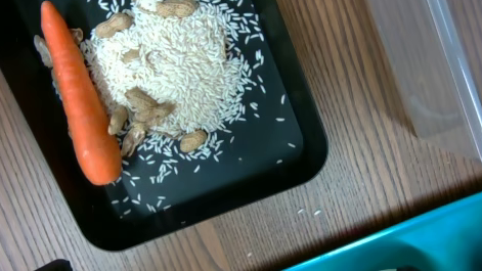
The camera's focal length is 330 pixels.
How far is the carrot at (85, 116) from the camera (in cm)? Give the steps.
Actual size ≈ 13.4 cm
Edges: (47, 1), (107, 182)
Size in pixels = √((107 - 47)² + (182 - 1)²) = 191 px
Distance = focal length · actual size / size in pixels = 330 · 13.4 / 191 = 23.2 cm
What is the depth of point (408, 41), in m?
0.203
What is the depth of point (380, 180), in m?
0.266
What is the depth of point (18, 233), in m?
0.289
